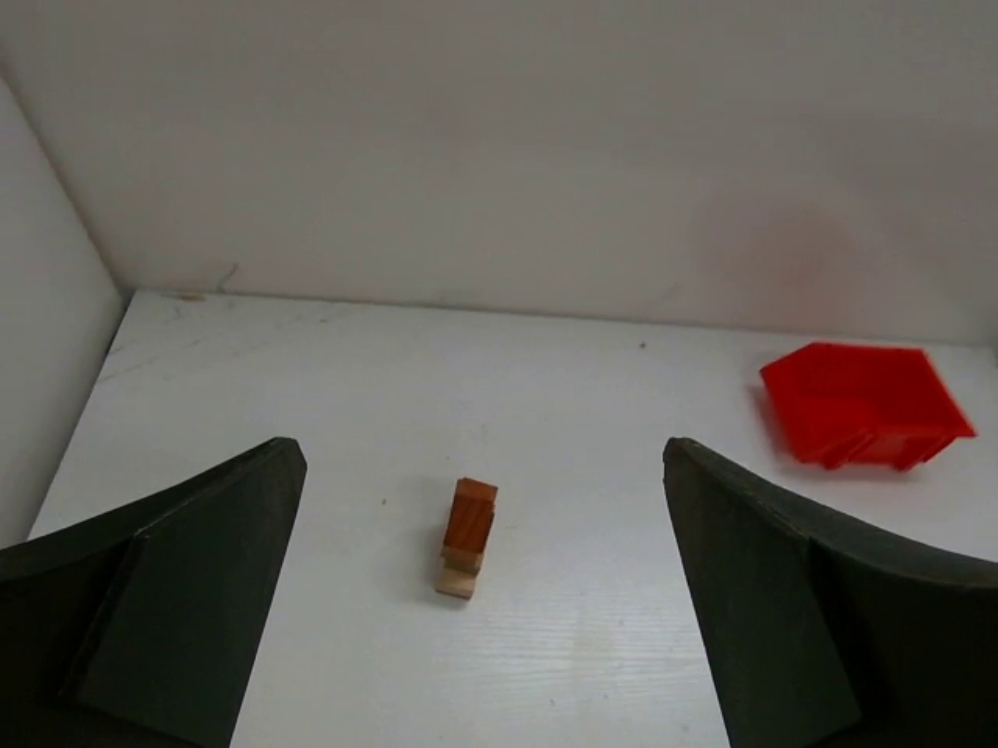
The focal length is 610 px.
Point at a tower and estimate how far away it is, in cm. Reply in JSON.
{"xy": [465, 538], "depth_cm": 46.2}
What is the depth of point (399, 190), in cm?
58.5
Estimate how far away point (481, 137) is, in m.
0.547
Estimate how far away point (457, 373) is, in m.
0.657
